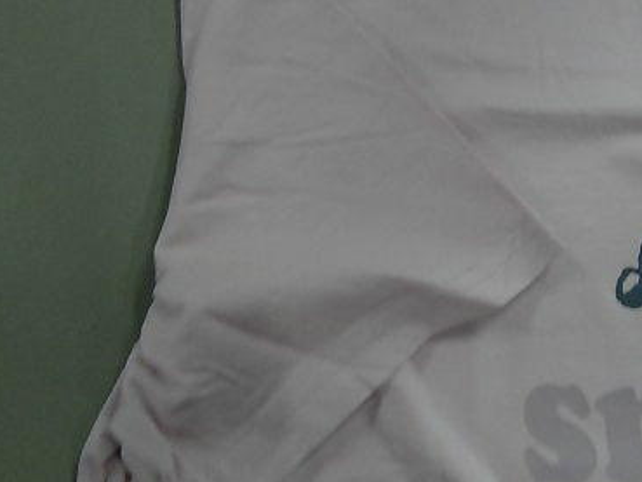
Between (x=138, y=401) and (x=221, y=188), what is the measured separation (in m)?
0.08

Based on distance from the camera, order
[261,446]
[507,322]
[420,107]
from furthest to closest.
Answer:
[420,107], [507,322], [261,446]

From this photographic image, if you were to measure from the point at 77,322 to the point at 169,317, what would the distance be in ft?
0.10

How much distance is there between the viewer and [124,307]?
275mm

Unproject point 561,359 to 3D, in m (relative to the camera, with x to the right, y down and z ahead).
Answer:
(0.086, 0.042, 0.285)

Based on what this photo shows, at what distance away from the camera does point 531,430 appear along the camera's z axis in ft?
0.91

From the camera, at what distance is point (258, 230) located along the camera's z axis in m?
0.29

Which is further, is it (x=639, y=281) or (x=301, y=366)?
(x=639, y=281)

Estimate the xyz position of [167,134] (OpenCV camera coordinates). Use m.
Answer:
(-0.054, -0.038, 0.294)

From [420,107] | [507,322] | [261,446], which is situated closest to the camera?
[261,446]

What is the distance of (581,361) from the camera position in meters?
0.29

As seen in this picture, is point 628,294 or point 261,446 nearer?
point 261,446

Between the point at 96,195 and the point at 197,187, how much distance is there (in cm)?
3.4

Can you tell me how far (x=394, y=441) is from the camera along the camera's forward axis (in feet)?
0.89

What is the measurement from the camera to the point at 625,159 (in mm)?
311

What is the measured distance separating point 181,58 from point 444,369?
0.488ft

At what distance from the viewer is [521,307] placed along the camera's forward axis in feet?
0.95

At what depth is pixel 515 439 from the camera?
0.28 metres

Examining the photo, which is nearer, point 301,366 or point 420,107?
point 301,366

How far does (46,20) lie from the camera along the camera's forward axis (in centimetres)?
30.2

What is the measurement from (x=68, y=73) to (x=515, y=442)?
0.20 m

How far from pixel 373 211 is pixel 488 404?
80mm

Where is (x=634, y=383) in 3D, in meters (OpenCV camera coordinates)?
(0.113, 0.052, 0.285)
